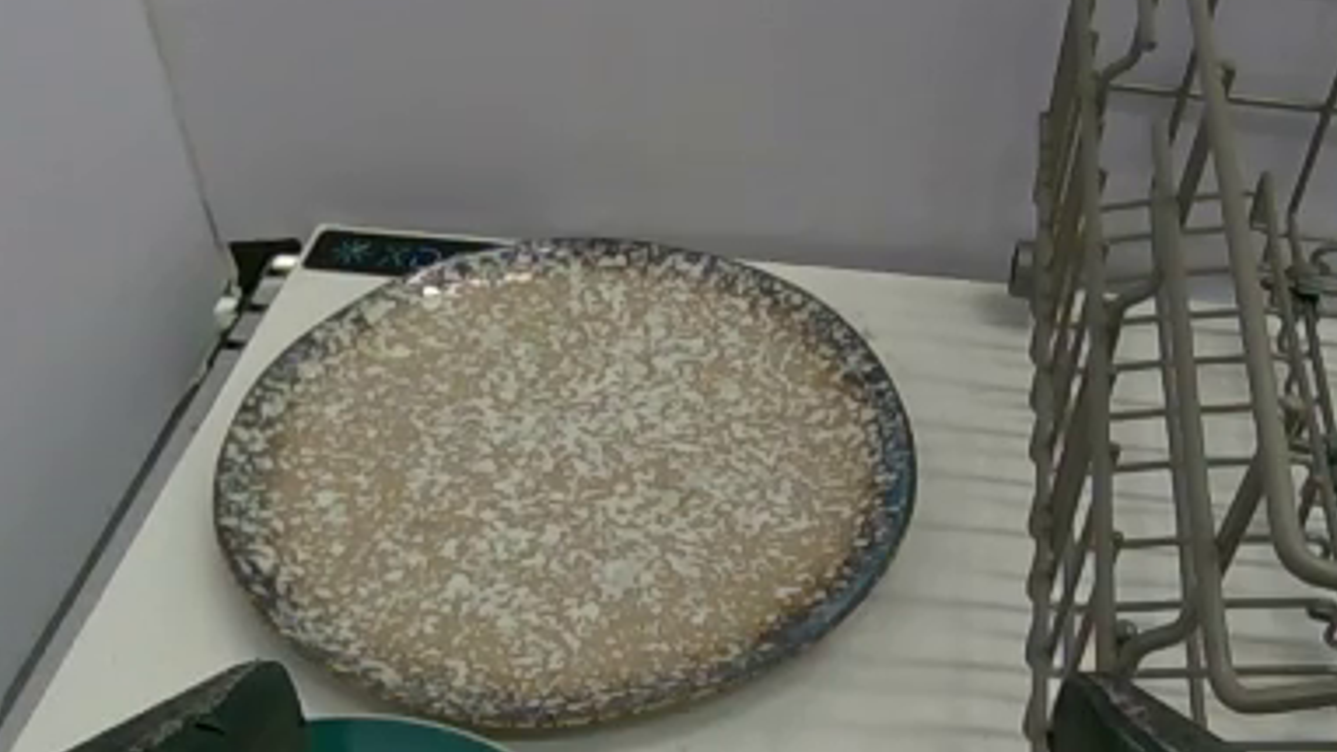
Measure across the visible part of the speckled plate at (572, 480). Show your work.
Actual size: about 27.1 cm
Edge pixels: (228, 561), (902, 402)
Size in the image = sqrt((902 - 228)^2 + (561 - 402)^2) = 693 px
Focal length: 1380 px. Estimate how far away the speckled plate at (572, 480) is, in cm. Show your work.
Distance = focal length * actual size / size in the image = 1380 * 27.1 / 693 = 54.0 cm
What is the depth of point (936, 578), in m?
0.525
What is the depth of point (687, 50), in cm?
60.4
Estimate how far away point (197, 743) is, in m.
0.123
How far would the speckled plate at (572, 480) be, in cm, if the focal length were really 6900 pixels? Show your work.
Distance = focal length * actual size / size in the image = 6900 * 27.1 / 693 = 269.8 cm
